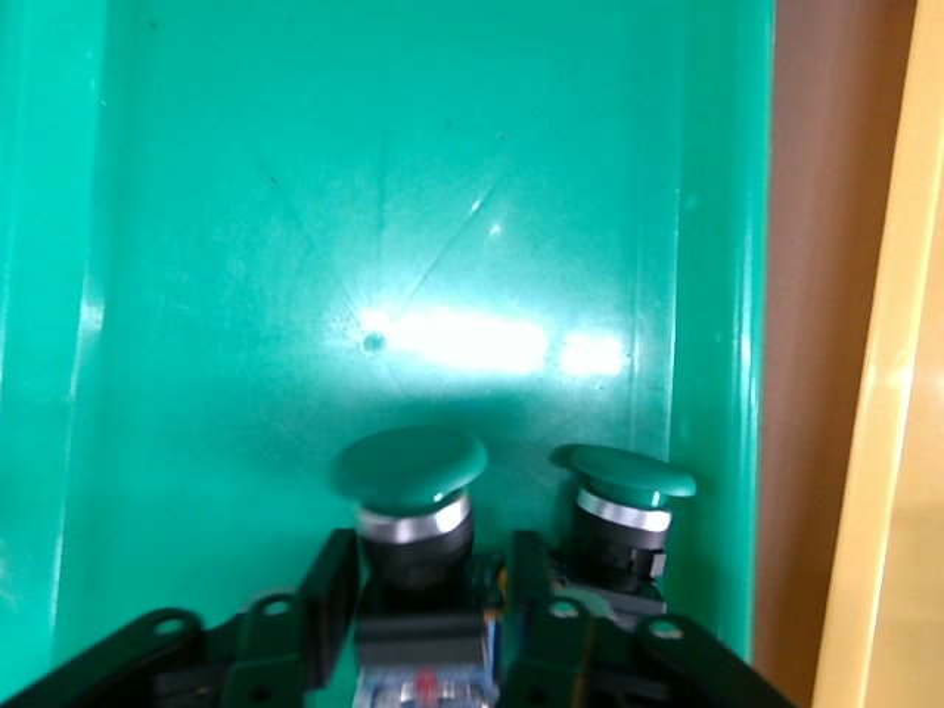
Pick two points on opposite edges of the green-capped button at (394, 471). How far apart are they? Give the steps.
Real size: about 3.8 cm
Opposite edges: (332, 471), (481, 471)
Size in the image = 481 - 332 = 149 px
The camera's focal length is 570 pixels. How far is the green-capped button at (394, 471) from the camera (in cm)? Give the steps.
Depth = focal length * real size / size in the image = 570 * 3.8 / 149 = 14.5 cm
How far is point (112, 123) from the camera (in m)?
0.203
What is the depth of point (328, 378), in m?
0.201
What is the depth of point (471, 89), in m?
0.203
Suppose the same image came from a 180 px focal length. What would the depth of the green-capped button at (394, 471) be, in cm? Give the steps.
Depth = focal length * real size / size in the image = 180 * 3.8 / 149 = 4.6 cm
